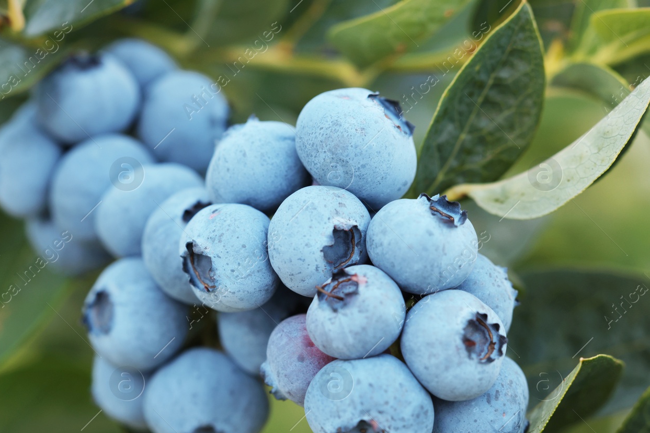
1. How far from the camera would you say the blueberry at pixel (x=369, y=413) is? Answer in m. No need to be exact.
0.09
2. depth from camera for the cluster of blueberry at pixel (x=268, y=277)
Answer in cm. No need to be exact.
10
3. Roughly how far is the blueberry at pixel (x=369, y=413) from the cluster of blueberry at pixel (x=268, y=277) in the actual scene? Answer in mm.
22
